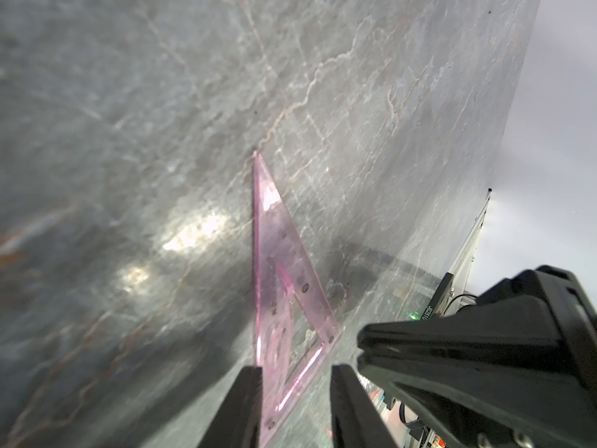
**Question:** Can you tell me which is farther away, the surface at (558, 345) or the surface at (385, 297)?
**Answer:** surface at (385, 297)

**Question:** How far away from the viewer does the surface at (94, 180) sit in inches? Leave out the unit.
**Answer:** 2.1

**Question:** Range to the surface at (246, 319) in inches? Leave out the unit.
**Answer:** 3.9

